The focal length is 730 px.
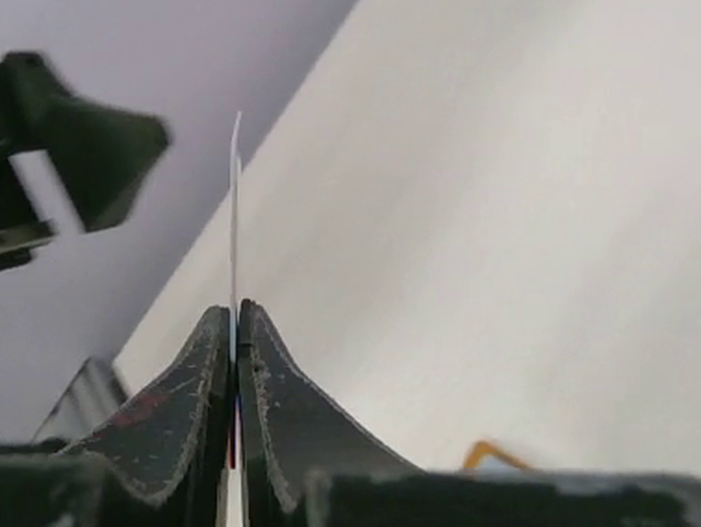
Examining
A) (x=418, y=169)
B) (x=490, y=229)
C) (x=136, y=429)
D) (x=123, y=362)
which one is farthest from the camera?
(x=123, y=362)

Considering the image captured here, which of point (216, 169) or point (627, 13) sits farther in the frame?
point (216, 169)

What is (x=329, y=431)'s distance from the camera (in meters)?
0.087

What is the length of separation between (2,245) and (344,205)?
38.9 cm

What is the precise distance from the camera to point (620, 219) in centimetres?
45.1

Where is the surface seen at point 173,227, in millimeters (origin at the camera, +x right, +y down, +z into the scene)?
(-215, -44, 861)

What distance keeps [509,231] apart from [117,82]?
1.596 feet

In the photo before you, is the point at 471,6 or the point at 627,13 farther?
the point at 471,6

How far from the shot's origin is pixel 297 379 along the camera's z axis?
0.104 metres

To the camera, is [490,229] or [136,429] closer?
[136,429]

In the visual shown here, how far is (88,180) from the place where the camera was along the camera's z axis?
0.319m

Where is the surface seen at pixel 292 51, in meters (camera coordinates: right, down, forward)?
(-0.071, -0.258, 0.869)

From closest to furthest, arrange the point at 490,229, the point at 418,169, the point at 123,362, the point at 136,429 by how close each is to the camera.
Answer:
the point at 136,429 → the point at 490,229 → the point at 418,169 → the point at 123,362

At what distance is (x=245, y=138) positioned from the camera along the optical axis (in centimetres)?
87.3

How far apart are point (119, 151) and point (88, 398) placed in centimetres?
57.6

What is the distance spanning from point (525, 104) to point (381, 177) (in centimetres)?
13.8

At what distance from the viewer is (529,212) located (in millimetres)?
502

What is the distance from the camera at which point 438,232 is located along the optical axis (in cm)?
55.1

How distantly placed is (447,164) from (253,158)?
0.358 meters

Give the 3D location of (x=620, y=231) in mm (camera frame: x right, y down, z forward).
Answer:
(156, -20, 447)

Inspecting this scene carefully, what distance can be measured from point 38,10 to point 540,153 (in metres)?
0.529

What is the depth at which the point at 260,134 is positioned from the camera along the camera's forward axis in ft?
2.890

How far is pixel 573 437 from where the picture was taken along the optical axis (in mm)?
405
